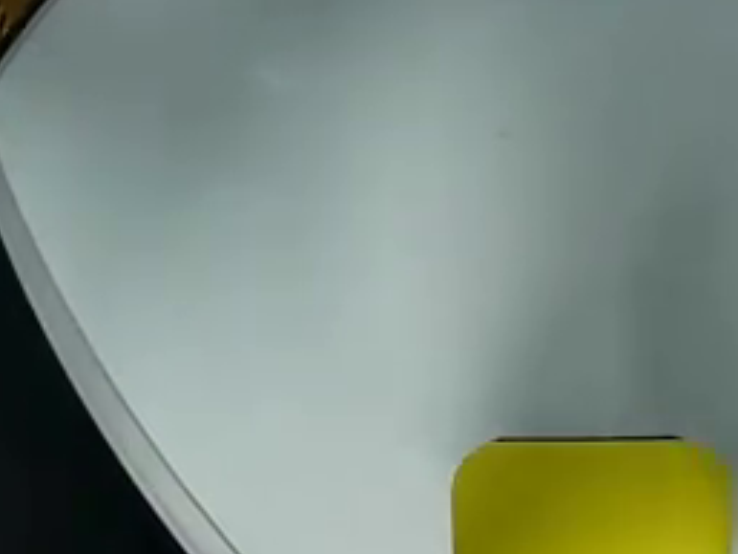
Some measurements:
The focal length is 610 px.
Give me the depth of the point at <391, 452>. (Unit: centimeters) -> 17.8 centimeters
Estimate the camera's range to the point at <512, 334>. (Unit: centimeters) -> 17.2 centimeters
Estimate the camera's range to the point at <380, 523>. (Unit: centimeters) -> 17.4 centimeters
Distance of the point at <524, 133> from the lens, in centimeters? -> 18.5 centimeters
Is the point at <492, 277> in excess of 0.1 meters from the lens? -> yep
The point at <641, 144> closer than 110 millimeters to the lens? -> nope
